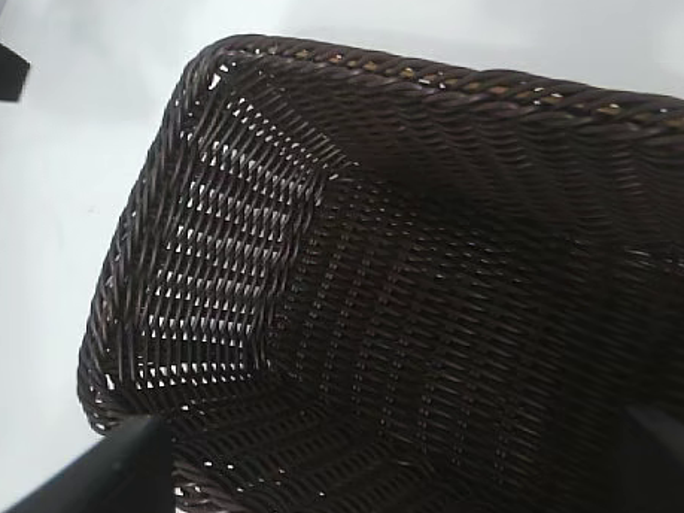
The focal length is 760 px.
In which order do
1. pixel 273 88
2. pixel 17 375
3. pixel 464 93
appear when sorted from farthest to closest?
1. pixel 17 375
2. pixel 273 88
3. pixel 464 93

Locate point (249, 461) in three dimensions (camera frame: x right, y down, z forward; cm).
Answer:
(-3.8, 8.4, 31.4)

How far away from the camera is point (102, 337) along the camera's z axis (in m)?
0.366

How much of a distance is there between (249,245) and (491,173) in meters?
0.143

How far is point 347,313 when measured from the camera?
1.267ft

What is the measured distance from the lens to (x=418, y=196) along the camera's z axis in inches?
15.11

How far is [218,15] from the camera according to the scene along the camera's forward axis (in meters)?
0.526

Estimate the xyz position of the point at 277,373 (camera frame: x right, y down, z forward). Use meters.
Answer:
(-0.033, 0.061, 0.400)

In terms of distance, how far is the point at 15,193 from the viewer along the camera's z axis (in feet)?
1.934

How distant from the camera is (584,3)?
37.1 cm

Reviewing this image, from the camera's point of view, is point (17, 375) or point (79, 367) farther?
point (17, 375)

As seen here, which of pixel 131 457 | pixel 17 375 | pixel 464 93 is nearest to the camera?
pixel 131 457

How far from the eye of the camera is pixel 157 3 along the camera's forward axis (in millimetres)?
569

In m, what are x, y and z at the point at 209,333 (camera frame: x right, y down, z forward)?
(-0.068, 0.039, 0.395)

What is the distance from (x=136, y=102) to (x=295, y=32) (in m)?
0.138

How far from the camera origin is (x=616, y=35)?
35.7 cm

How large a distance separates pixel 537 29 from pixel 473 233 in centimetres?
11.0

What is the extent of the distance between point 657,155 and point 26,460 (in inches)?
16.76

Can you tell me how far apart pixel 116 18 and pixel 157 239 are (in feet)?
0.947

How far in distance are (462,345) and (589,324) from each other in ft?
0.190

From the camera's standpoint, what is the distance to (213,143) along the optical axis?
1.232 ft

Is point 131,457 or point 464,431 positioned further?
point 464,431

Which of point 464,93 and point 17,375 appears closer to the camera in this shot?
point 464,93
